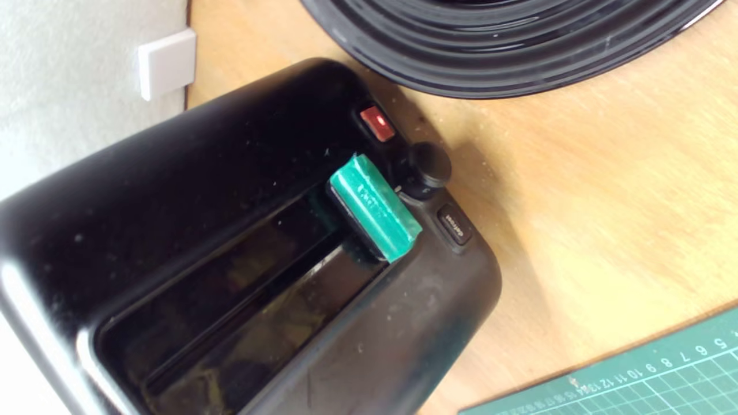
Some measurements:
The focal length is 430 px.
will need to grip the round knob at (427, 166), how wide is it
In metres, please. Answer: 0.035 m
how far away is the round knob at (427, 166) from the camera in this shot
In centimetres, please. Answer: 27.5 cm, roughly.
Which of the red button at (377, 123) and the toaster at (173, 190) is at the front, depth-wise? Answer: The toaster, by the look of it.
